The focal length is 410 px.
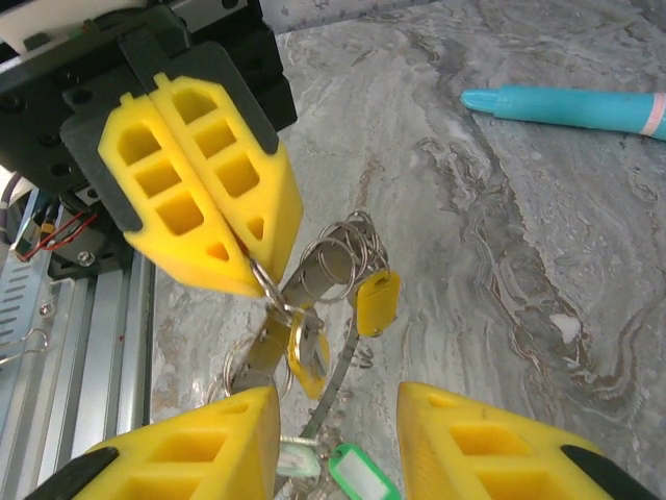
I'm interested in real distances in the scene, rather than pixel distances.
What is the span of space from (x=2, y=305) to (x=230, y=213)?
34.5 cm

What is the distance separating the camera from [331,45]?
555mm

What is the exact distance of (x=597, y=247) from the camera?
12.47 inches

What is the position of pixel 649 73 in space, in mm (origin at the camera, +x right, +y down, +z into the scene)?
(350, -196, 447)

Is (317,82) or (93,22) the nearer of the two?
(93,22)

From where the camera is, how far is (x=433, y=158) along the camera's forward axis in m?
0.397

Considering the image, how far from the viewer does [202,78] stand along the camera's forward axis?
0.382 ft

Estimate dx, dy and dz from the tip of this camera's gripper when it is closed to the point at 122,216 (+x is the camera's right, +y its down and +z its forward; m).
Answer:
(-0.058, -0.045, 0.015)

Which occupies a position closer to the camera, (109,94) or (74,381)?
(109,94)

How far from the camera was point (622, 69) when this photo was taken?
0.456 meters

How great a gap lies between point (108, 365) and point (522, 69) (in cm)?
52.1

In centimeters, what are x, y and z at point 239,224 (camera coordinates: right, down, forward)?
(-2.6, -0.7, 11.1)

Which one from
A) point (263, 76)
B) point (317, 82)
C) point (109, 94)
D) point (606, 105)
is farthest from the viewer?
point (317, 82)

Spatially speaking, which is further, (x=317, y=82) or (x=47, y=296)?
(x=317, y=82)

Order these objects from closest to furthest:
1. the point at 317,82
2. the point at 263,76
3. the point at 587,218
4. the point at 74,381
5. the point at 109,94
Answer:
the point at 109,94
the point at 263,76
the point at 74,381
the point at 587,218
the point at 317,82

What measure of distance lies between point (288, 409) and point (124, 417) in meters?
0.114

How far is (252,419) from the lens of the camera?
0.074 m

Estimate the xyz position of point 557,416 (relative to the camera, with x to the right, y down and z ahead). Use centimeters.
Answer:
(13.7, 10.2, 24.7)

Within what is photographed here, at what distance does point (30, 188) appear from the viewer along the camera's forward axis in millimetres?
418

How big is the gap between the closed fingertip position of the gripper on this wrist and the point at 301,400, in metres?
0.188

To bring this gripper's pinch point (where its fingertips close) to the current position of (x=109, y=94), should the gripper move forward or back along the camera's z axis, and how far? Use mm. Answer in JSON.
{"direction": "forward", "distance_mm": 25}

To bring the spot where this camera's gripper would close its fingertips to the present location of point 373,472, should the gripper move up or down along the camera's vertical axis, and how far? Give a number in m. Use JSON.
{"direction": "down", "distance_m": 0.095}

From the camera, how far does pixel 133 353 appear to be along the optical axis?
0.301 metres

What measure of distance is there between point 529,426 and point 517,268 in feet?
0.879

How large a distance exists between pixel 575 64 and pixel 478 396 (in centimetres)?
42.3

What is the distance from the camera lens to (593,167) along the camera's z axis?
0.369 m

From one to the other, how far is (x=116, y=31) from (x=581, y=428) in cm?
30.0
